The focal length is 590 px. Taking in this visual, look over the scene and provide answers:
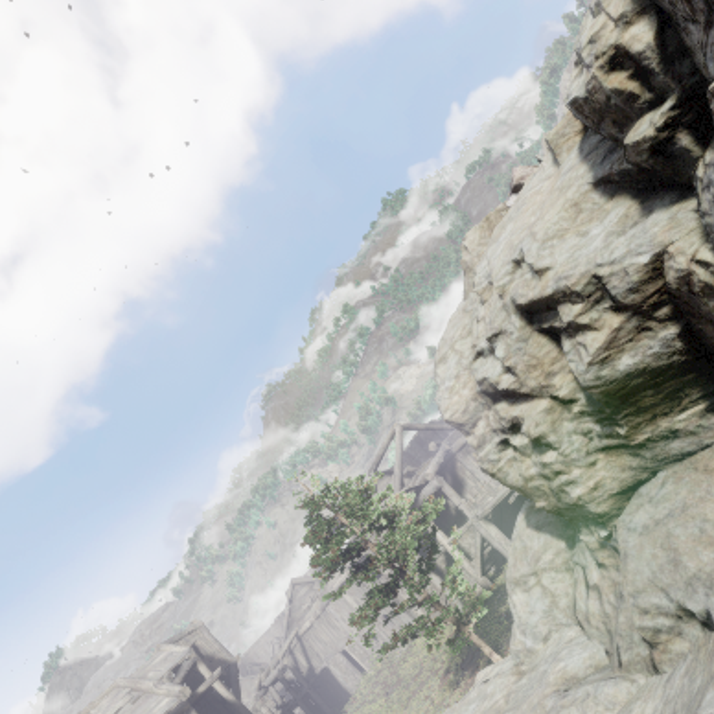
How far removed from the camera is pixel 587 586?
8.76m

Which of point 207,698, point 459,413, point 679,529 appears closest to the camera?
point 679,529

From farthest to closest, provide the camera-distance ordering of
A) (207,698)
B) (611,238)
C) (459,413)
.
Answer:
(207,698) > (459,413) > (611,238)

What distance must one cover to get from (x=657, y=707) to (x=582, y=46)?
6561 mm

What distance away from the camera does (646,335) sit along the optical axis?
234 inches

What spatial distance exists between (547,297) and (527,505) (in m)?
6.52

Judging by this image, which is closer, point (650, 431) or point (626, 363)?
point (626, 363)

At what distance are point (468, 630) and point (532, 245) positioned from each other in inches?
525

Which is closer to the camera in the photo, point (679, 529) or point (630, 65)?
point (630, 65)

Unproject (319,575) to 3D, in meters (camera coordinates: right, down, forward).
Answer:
(-1.03, 6.28, 16.57)

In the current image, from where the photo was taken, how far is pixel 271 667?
131ft

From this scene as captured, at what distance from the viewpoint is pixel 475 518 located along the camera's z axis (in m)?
24.3

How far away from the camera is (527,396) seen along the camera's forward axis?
26.8 feet

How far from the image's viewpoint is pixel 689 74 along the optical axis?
14.9 ft

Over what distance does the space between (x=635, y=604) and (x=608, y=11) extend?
614 cm

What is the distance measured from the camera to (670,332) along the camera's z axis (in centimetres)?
578

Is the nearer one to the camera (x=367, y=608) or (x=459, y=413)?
(x=459, y=413)

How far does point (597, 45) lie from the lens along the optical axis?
5.06 meters

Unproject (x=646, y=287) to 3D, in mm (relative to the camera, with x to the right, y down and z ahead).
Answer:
(2780, -641, 5585)

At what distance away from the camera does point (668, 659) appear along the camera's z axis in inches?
245

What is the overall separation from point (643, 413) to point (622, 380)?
66 centimetres

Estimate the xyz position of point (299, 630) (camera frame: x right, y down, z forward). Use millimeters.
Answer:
(-3936, 19221, 40389)

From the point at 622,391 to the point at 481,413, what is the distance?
10.5ft
